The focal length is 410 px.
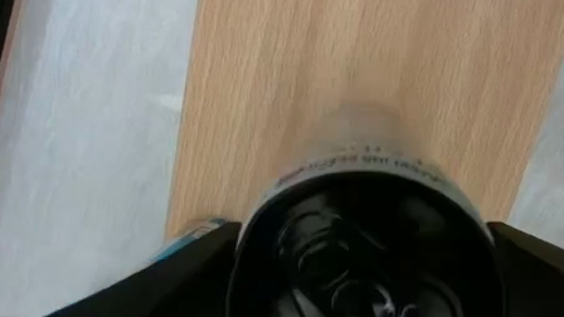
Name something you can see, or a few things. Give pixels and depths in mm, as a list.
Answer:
- black-topped can [364,283]: 77 mm

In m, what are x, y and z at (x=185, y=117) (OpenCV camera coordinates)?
(-0.054, -0.023, 0.239)

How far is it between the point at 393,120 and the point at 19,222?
285 millimetres

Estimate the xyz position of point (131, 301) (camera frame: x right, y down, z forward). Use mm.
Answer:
(-23, 22, 65)

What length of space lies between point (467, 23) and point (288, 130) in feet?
0.363

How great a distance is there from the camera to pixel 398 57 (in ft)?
0.703

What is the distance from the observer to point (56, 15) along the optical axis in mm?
285

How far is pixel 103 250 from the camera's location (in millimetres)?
315

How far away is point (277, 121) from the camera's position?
0.231 meters

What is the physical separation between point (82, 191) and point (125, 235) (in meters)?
0.044

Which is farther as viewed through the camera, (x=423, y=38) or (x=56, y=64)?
(x=56, y=64)

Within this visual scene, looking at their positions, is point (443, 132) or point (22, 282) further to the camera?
point (22, 282)

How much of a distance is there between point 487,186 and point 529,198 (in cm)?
6.6

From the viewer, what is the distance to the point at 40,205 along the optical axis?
31.6cm

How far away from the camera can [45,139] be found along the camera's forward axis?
0.304 m

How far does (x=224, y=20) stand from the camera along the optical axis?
225 mm

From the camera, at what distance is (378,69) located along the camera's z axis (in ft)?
0.712

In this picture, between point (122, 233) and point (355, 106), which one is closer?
point (355, 106)
